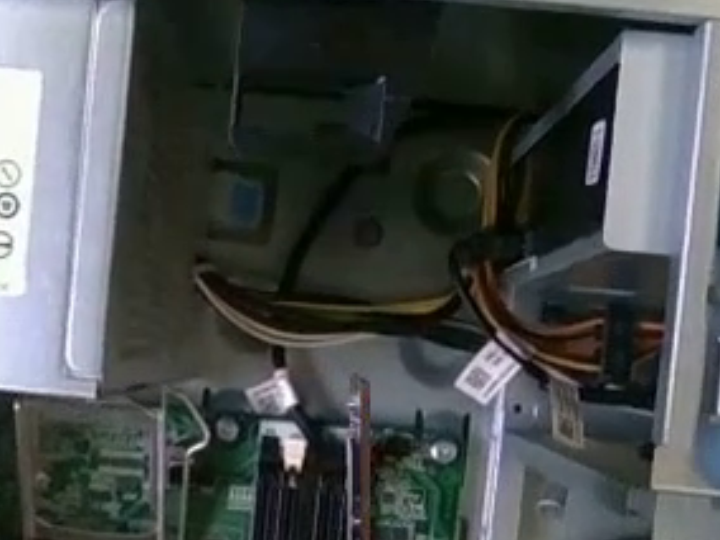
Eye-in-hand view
<question>For this image, determine the depth of pixel (51, 318). Round it. Spell it out.</question>
<answer>Nineteen centimetres</answer>
<question>Can you tell how far pixel (444, 270) is from the camera? Round it. Spell it out.</question>
<answer>Thirty-five centimetres</answer>
<question>What's the depth of pixel (376, 308) in this frame? Round it. Spell it out.</question>
<answer>Thirty-four centimetres</answer>
<question>So is pixel (148, 92) further from the camera than 40 centimetres, would you say? Yes or no?</question>
<answer>No</answer>
<question>I'd like the distance from the camera to pixel (140, 16). Round it. Spell it out.</question>
<answer>Twenty centimetres</answer>
<question>Which is at less depth: pixel (54, 386) or pixel (581, 495)?</question>
<answer>Pixel (54, 386)</answer>
<question>Any idea how far pixel (54, 386) is from pixel (148, 92)? Round it. Spell it out.</question>
<answer>Seven centimetres</answer>
